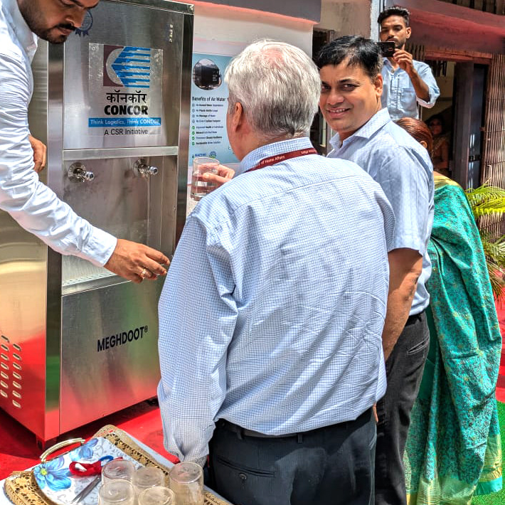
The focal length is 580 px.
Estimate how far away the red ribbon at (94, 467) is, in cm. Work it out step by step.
Opposite edges: (68, 467), (113, 460)
True size ≈ 11.2 cm
Size in pixels = √((113 − 68)² + (467 − 460)²) = 46 px
Depth = focal length × true size ÷ size in pixels = 580 × 11.2 ÷ 46 = 141.2 cm
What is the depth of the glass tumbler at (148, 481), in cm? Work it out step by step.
Opposite edges: (133, 483), (164, 472)
True size ≈ 7.4 cm
Size in pixels = √((164 − 133)² + (483 − 472)²) = 33 px
Depth = focal length × true size ÷ size in pixels = 580 × 7.4 ÷ 33 = 130.1 cm
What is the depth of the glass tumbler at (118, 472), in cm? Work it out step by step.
Opposite edges: (102, 470), (135, 470)
True size ≈ 7.6 cm
Size in pixels = 135 − 102 = 33 px
Depth = focal length × true size ÷ size in pixels = 580 × 7.6 ÷ 33 = 133.6 cm
